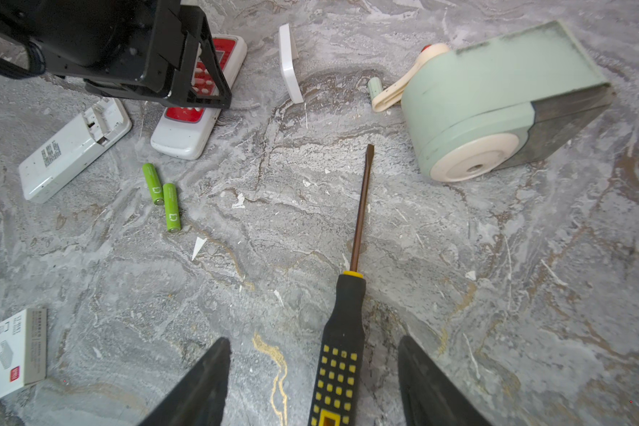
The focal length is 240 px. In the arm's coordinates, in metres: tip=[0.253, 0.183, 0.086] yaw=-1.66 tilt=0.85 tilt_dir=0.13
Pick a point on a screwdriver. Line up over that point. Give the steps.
Screwdriver: pixel (343, 337)
Going straight down, the gripper lands at: (331, 336)
Offset right in the image ≈ 0.007 m
Offset up in the image ≈ -0.001 m
Image right, in the arm's axes = (cos(yaw), sin(yaw)) = (cos(-1.66), sin(-1.66)) = (-0.089, -0.996)
Image up, in the arm's axes = (-sin(yaw), cos(yaw)) = (0.996, -0.089)
Move = offset right × image right + offset up × image up = 0.007 × (-0.089, -0.996) + (-0.001) × (0.996, -0.089) = (-0.002, -0.007) m
Target = tip + move = (0.253, 0.183) + (-0.002, -0.007) = (0.251, 0.176) m
Distance to move = √((-0.002)² + (-0.007)²) = 0.007 m
Lined up already (within 0.02 m)? 0.007 < 0.02, so yes
